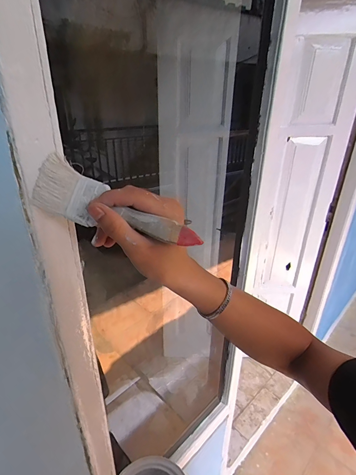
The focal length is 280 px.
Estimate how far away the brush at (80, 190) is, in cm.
28.5
